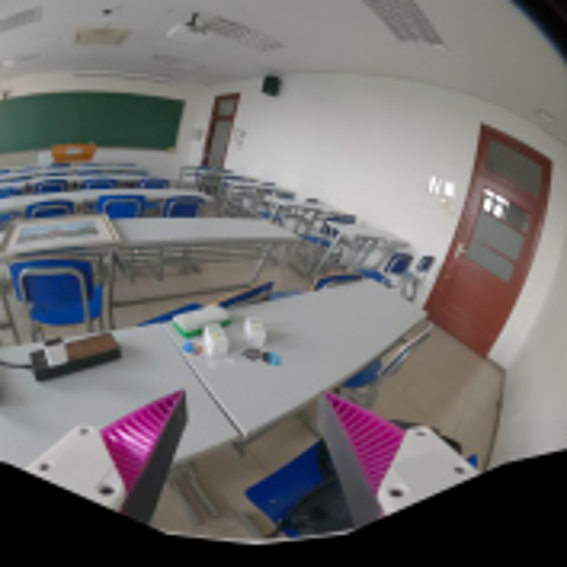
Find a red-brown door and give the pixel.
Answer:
(498,229)

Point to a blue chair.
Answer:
(299,498)

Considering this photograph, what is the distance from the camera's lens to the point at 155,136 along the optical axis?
234.63 inches

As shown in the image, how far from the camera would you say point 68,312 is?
1.037 meters

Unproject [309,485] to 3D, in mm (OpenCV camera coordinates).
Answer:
(101, 653, 735)

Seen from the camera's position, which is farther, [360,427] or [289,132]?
[289,132]

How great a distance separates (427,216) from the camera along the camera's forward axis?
3280mm

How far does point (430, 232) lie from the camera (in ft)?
10.809

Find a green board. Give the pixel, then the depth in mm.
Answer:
[75,123], 4225 mm

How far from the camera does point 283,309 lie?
38.84 inches

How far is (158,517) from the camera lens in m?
0.755

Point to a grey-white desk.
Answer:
(283, 357)

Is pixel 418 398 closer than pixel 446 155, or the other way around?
pixel 418 398

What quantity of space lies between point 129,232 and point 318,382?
1133 millimetres

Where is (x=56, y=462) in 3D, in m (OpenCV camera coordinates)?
(-0.071, 0.058, 0.051)

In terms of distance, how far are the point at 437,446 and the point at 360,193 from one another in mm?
4184

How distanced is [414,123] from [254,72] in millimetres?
3366

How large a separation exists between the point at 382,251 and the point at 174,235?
300.2cm

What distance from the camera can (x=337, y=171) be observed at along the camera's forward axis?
4066 mm

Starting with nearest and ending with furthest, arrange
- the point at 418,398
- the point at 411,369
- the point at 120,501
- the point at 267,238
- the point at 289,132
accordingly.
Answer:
the point at 120,501, the point at 267,238, the point at 418,398, the point at 411,369, the point at 289,132

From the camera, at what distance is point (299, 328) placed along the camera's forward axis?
2.942 feet
